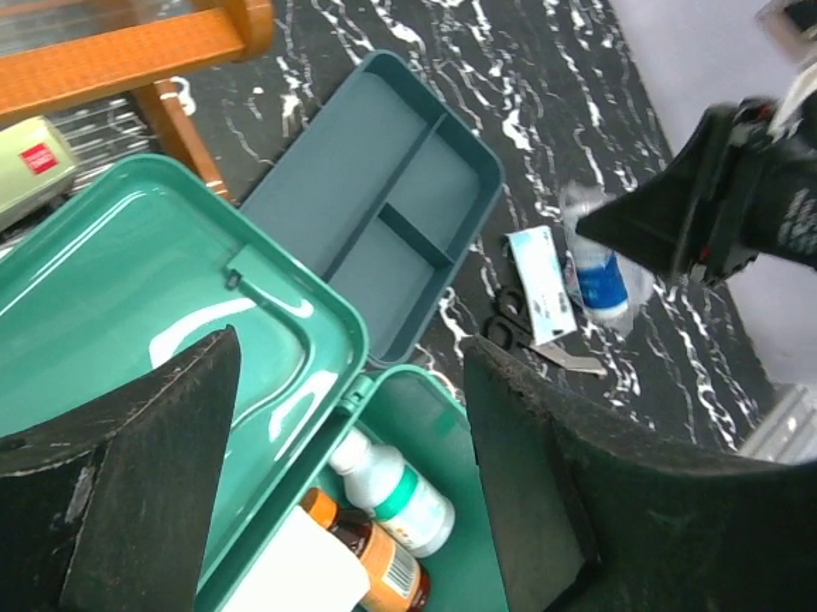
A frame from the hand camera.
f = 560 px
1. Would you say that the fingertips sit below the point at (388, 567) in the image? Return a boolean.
false
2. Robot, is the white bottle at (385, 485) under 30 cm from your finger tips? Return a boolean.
true
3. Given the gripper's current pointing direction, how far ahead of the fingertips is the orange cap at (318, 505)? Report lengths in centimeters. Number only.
2.8
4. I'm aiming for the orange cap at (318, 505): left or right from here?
left
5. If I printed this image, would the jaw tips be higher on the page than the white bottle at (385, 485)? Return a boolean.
true
